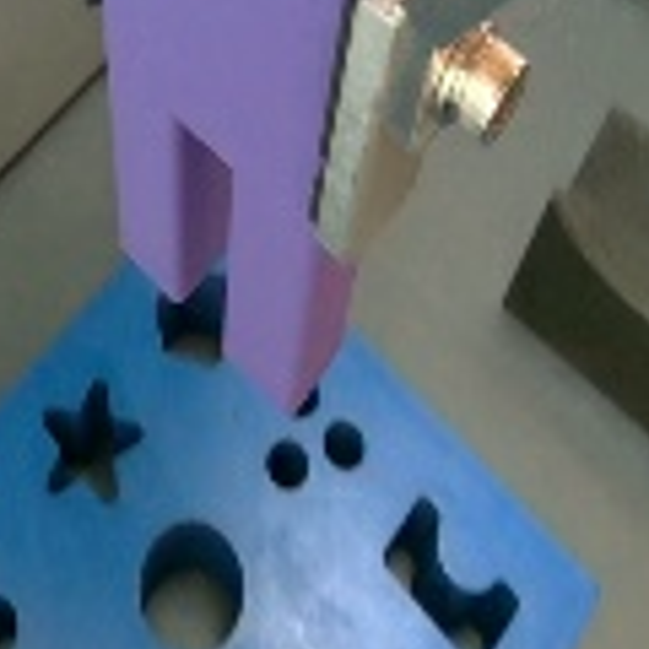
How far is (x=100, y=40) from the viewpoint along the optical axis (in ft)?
1.635

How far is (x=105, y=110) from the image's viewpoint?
499 mm

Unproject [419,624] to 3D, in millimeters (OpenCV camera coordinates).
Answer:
(36, 90, 360)

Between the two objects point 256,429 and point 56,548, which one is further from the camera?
point 256,429

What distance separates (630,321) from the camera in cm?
43.6

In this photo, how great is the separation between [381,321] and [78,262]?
16.7cm

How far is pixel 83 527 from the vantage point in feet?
1.154

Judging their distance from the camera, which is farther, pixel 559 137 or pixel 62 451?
pixel 559 137

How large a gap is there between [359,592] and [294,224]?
23.1 centimetres

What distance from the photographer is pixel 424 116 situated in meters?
0.119

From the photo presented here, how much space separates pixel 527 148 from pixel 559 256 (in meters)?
0.108

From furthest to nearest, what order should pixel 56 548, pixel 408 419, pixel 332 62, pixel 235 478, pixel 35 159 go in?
pixel 35 159
pixel 408 419
pixel 235 478
pixel 56 548
pixel 332 62

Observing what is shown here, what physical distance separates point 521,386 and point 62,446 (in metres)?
0.238

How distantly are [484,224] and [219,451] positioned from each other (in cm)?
20.7

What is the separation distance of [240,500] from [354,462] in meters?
0.070

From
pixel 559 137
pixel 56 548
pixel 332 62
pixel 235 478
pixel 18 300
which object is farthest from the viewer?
pixel 559 137

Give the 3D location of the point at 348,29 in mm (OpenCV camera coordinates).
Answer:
(3, -30, 117)

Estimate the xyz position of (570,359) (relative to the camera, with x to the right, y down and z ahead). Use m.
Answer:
(0.127, 0.013, 0.476)

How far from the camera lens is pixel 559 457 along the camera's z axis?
0.456 meters

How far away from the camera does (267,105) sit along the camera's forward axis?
0.450 feet

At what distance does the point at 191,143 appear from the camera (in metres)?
0.168

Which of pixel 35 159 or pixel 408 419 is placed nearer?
pixel 408 419

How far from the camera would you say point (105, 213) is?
47.0 cm
